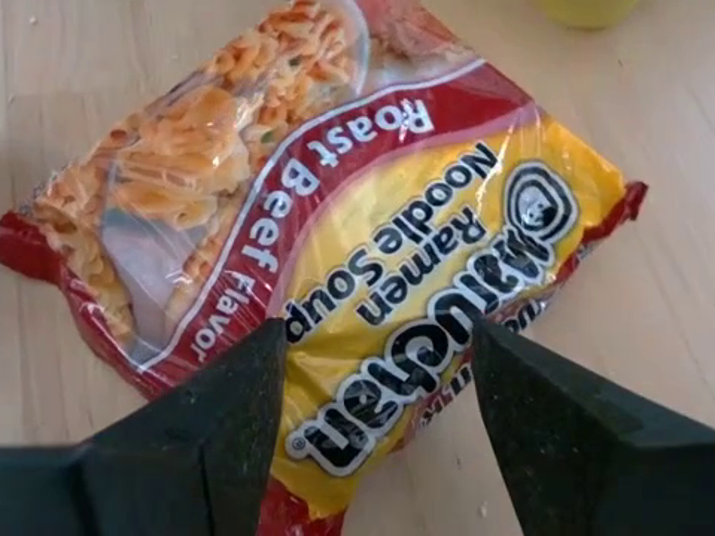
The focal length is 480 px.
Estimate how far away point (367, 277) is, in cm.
9.8
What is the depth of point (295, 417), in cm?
9.2
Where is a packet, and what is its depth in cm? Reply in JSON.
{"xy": [347, 191], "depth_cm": 10.3}
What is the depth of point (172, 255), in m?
0.102
